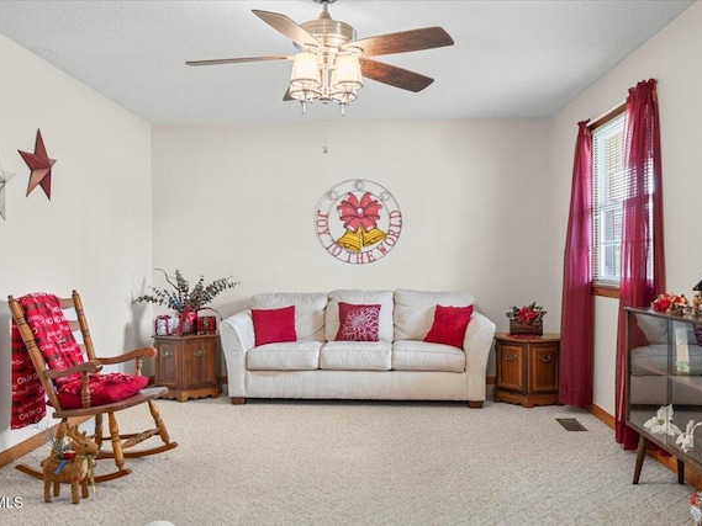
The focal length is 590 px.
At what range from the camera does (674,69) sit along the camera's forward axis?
3393 mm

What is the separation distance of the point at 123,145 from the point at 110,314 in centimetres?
155

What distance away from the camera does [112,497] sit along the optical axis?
10.1 feet

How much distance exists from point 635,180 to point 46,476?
3.72m

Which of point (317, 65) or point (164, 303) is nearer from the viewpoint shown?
point (317, 65)

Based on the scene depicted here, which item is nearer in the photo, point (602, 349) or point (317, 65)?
point (317, 65)

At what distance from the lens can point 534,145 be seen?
579 cm

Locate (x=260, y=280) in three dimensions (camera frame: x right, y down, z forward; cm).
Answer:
(-91, 17, 596)

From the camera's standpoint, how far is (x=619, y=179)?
14.1 ft

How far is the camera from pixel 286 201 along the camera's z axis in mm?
5946

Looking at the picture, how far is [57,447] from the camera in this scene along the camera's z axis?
3.05m

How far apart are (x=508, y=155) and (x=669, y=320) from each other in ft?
10.6

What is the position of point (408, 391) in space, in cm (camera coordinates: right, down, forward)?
(48, 107, 492)

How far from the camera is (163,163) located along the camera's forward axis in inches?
237

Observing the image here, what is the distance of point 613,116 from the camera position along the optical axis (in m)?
4.26

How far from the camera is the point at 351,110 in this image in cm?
545

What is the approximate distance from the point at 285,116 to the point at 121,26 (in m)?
2.32

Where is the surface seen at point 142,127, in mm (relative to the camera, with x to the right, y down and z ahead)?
(-2051, -1335, 5815)

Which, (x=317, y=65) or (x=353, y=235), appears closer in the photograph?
(x=317, y=65)

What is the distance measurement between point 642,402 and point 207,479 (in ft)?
7.90

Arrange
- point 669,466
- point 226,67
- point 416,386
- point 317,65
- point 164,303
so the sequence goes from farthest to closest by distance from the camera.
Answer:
point 164,303
point 416,386
point 226,67
point 669,466
point 317,65

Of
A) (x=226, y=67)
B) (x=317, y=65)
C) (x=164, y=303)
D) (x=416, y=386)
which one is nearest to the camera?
(x=317, y=65)

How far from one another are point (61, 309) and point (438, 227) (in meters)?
3.46
